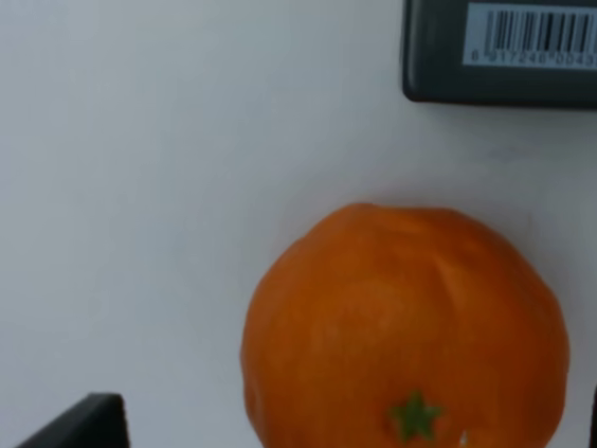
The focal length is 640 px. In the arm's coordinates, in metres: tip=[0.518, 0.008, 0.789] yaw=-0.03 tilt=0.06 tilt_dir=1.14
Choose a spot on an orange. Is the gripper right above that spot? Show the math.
Orange: pixel (402, 351)
Spot straight below the gripper: (360, 392)
Offset right in the picture ≈ 0.009 m
Offset up in the picture ≈ 0.008 m
Picture right, in the arm's axes = (cos(yaw), sin(yaw)) = (cos(-0.03), sin(-0.03)) = (1.000, -0.030)
Picture up, in the arm's axes = (-sin(yaw), cos(yaw)) = (0.030, 1.000)
Move = offset right × picture right + offset up × picture up = 0.009 × (1.000, -0.030) + 0.008 × (0.030, 1.000) = (0.009, 0.008) m
Goal = tip + move = (0.518, 0.008) + (0.009, 0.008) = (0.527, 0.016) m
Length of the move = √(0.009² + 0.008²) = 0.012 m
Lined up (within 0.02 m)? 0.012 < 0.02, so yes
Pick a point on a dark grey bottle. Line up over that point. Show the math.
Dark grey bottle: pixel (529, 54)
Spot straight below the gripper: (360, 392)
Offset right in the picture ≈ 0.039 m
Offset up in the picture ≈ 0.064 m
Picture right, in the arm's axes = (cos(yaw), sin(yaw)) = (cos(-0.03), sin(-0.03)) = (1.000, -0.030)
Picture up, in the arm's axes = (-sin(yaw), cos(yaw)) = (0.030, 1.000)
Move = offset right × picture right + offset up × picture up = 0.039 × (1.000, -0.030) + 0.064 × (0.030, 1.000) = (0.041, 0.063) m
Goal = tip + move = (0.518, 0.008) + (0.041, 0.063) = (0.559, 0.071) m
Length of the move = √(0.041² + 0.063²) = 0.075 m
Lined up before moving (within 0.02 m)? 0.075 ≥ 0.02, so no
